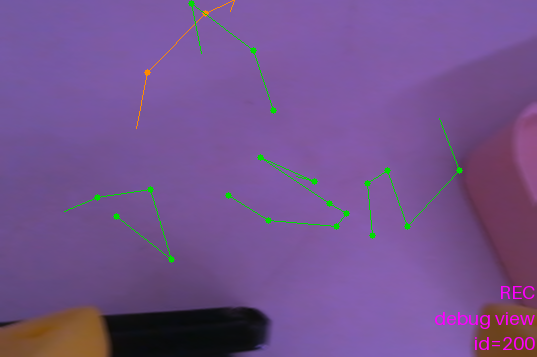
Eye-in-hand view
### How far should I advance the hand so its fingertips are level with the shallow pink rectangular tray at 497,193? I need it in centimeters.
Around 8.4 cm to go.

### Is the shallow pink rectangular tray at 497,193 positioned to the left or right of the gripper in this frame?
It's right for the shallow pink rectangular tray at 497,193.

